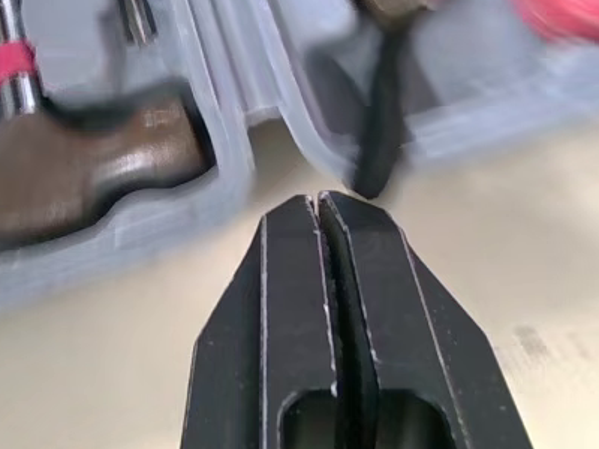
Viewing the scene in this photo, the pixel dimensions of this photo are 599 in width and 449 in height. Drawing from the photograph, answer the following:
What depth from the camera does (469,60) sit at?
4.77 inches

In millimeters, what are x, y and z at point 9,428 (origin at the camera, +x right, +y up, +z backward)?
(-67, -47, -134)

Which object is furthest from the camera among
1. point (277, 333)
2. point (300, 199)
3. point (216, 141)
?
point (216, 141)

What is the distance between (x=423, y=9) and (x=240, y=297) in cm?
8.2

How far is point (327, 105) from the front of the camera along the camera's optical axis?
12.0cm

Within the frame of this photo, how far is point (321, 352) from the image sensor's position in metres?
0.062

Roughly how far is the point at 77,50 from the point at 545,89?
100 mm

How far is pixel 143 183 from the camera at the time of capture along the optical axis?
0.396 ft

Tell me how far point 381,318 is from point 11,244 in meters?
0.089

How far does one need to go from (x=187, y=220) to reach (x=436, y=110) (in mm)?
56

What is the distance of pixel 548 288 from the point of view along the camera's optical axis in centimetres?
12.3

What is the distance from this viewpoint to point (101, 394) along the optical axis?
5.18 inches

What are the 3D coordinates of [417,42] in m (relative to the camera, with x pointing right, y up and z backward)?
(0.025, 0.038, -0.123)

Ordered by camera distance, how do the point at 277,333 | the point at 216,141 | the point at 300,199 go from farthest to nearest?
the point at 216,141 → the point at 300,199 → the point at 277,333

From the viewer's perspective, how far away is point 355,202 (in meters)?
0.090

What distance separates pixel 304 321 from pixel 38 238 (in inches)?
3.06

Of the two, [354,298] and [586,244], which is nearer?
[354,298]

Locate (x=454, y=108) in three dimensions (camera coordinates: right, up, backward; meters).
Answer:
(0.031, 0.023, -0.118)

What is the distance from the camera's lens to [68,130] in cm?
12.4

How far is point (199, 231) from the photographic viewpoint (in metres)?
0.121

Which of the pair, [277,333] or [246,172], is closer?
[277,333]

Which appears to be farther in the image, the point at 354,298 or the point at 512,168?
the point at 512,168
